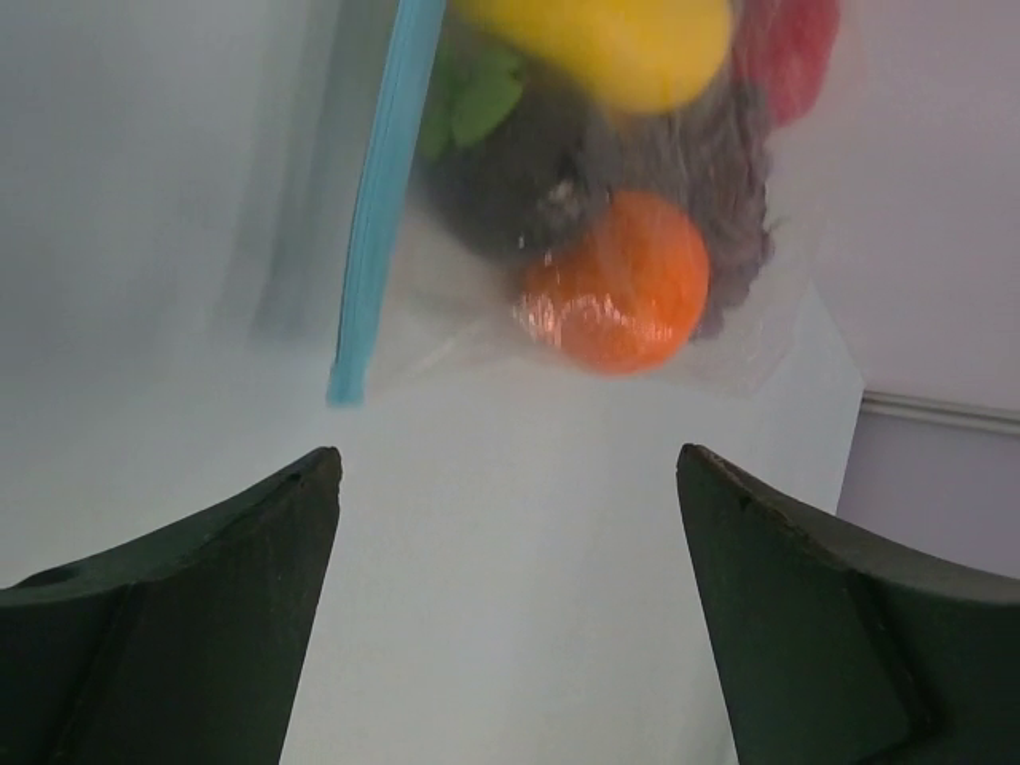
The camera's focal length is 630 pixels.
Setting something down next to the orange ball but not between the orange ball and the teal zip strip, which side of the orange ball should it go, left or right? right
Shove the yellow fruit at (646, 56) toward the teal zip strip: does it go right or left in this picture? left
